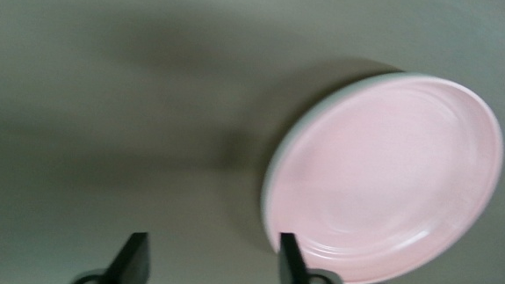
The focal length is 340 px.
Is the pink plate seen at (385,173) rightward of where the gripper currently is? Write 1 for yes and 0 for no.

1

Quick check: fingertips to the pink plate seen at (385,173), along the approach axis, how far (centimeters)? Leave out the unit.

12.8

